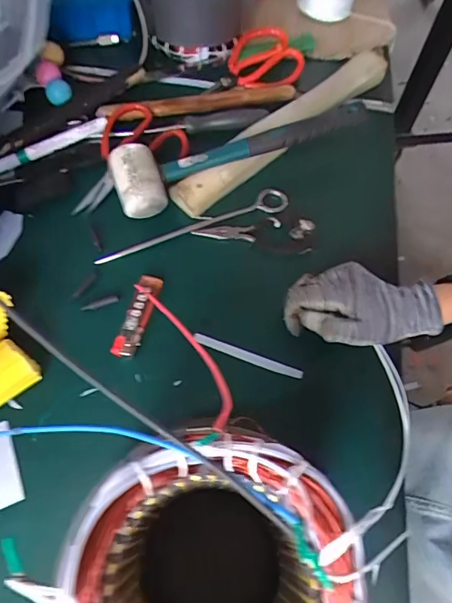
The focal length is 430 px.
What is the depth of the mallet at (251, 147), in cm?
50.2
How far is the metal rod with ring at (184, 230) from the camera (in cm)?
48.5
